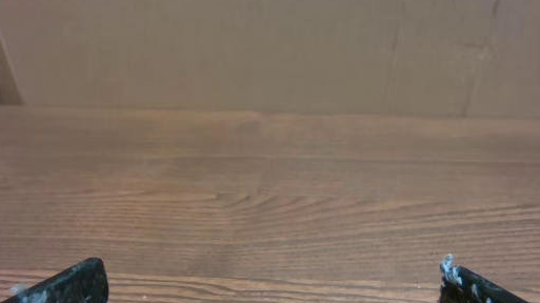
(1) Need the farther of pixel <111, 213> and the brown cardboard wall at <259, 32> from the camera.
Solution: The brown cardboard wall at <259, 32>
(2) How far does the camera sit from pixel <381, 149>?
Solution: 0.496 metres
(3) How far is pixel <112, 23> from me, looking through this camera?
Solution: 0.570 metres
(4) Of the two, pixel <533, 273> and pixel <339, 45>, which is closest to the camera?
Solution: Pixel <533, 273>
(5) Say which is more distant from the camera: pixel <173, 177> or pixel <525, 79>.
Solution: Pixel <525, 79>
(6) What's the straight distance from the brown cardboard wall at <259, 32> over to pixel <339, 45>?
Solution: 0.133 metres
